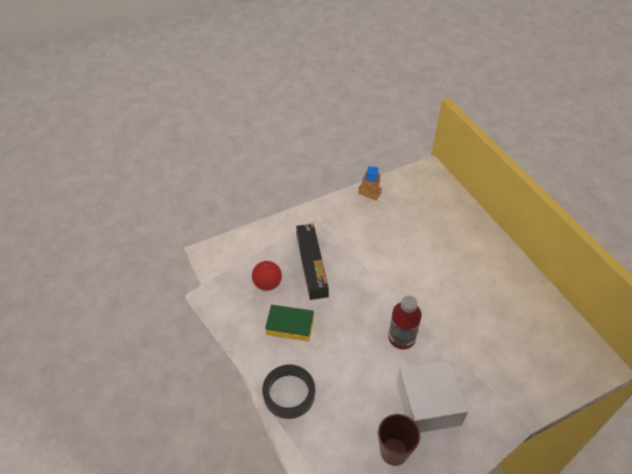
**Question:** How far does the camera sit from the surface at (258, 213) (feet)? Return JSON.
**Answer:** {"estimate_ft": 8.5}

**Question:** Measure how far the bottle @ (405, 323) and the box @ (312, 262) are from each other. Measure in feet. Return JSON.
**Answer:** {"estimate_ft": 0.9}

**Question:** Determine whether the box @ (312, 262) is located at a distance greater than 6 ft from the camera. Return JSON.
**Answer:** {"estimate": false}

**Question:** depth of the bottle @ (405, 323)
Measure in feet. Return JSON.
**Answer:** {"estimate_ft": 3.8}

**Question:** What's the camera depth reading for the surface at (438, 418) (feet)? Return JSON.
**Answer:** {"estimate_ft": 3.5}

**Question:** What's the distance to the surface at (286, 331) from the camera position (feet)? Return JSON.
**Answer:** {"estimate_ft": 4.0}

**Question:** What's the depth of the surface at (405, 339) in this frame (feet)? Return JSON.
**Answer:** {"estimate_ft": 3.9}

